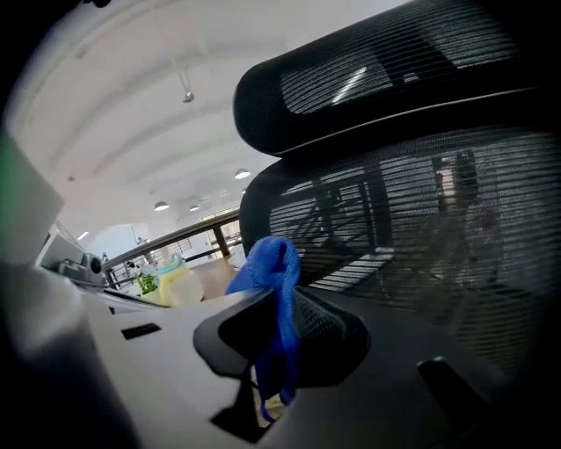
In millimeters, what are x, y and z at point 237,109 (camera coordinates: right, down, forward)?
(-42, -111, 101)

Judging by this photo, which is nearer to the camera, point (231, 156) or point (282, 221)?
point (282, 221)

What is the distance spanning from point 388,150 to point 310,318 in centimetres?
13.4

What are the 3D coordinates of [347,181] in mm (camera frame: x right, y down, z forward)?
(56, -36, 101)

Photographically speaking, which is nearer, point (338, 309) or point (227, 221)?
point (338, 309)

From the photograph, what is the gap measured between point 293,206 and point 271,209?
3.1 centimetres

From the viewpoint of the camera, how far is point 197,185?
4834 mm

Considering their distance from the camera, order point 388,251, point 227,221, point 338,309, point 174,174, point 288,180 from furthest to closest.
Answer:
point 174,174 > point 227,221 > point 288,180 > point 388,251 > point 338,309

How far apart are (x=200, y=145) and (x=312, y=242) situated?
473.0 cm

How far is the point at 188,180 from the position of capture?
14.799 ft

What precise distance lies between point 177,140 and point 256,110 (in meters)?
4.44

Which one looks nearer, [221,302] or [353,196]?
[221,302]

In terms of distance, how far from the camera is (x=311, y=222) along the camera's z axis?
0.421ft

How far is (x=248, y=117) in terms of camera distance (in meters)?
0.10

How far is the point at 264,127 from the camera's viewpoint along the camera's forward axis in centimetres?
10.9

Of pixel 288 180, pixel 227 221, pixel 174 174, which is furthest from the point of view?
pixel 174 174

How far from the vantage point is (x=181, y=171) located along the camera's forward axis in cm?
405.1

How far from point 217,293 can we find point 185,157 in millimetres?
4878

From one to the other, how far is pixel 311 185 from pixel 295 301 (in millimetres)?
104

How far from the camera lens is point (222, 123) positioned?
291.4 cm

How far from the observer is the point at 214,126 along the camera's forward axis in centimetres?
291.7

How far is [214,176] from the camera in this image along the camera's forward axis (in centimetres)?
483.0

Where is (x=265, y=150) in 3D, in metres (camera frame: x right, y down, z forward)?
(-0.014, -0.072, 0.120)
